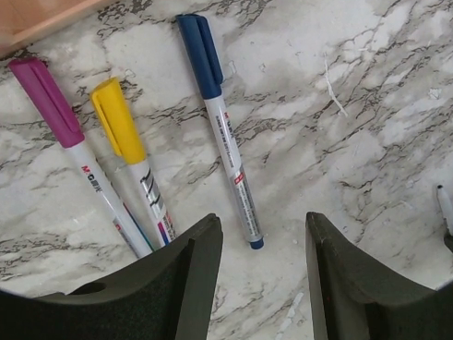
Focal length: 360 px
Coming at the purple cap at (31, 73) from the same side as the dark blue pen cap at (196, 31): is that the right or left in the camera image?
right
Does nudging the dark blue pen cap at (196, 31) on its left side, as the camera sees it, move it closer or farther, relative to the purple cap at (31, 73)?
farther
